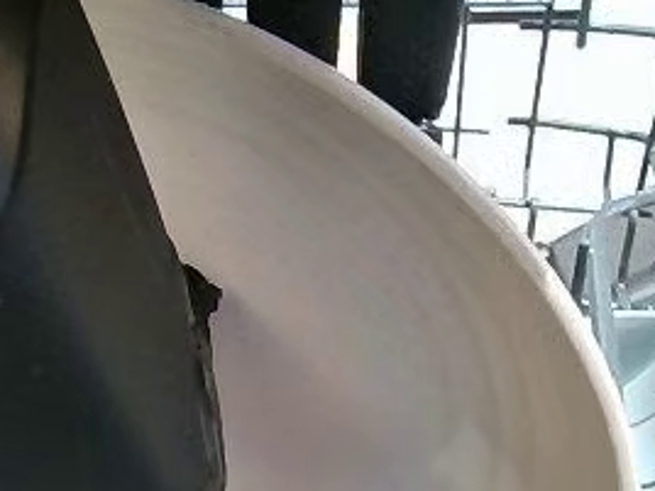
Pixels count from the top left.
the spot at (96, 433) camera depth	0.07 meters.
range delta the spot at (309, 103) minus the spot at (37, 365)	0.04 meters.
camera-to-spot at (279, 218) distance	0.12 meters.
